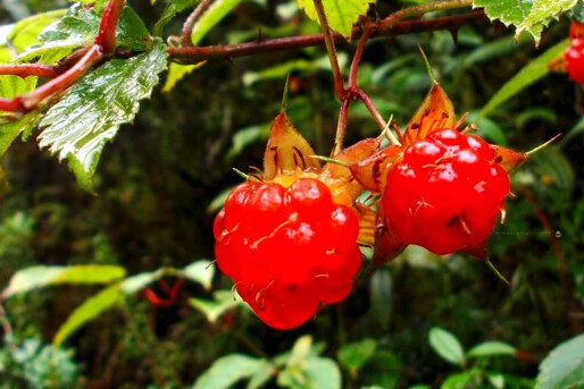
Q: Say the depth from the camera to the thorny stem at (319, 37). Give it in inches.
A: 5.6 inches.
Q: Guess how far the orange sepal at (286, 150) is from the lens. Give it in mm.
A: 122 millimetres or so.
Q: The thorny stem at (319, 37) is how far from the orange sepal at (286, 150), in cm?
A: Roughly 2.6 centimetres in a straight line.
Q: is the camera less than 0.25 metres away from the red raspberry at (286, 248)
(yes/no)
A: yes
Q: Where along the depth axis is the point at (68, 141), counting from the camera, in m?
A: Approximately 0.104 metres.
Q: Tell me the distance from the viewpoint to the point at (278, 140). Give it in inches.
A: Looks like 4.8 inches.
